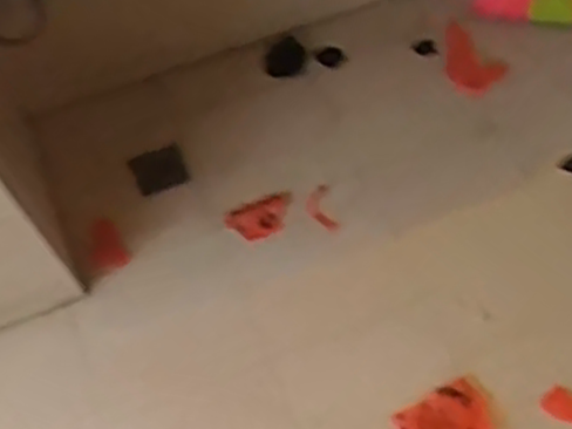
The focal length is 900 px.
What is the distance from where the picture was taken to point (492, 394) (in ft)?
5.018

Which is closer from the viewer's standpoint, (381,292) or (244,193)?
(381,292)

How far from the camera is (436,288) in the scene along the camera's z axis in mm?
1606

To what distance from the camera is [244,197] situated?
193.4cm

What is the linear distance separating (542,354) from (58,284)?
0.872 m

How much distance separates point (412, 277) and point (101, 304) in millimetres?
572

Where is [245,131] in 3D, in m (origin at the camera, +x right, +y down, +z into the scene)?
(-0.090, -0.191, 2.120)

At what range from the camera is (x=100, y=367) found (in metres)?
1.603

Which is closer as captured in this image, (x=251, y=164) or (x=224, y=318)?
(x=224, y=318)

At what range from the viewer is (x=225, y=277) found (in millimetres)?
1724

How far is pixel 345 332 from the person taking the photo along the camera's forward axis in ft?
5.279

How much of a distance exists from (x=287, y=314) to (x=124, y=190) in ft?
1.555

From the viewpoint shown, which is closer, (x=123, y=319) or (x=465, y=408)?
(x=465, y=408)

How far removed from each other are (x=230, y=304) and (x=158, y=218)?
0.925ft

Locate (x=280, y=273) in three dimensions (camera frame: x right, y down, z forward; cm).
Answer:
(-0.8, 11.2, 171.3)

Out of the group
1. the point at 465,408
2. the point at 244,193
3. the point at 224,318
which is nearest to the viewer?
the point at 465,408

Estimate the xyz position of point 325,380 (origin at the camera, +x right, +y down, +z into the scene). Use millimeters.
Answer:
(69, 291, 1571)

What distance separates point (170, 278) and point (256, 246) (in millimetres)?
171

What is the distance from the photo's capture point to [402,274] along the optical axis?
1.631 meters

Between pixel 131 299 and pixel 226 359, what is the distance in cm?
22.5

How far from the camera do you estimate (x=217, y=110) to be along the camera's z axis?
6.770ft

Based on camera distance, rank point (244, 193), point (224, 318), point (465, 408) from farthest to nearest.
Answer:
point (244, 193)
point (224, 318)
point (465, 408)

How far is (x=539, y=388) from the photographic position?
60.44 inches
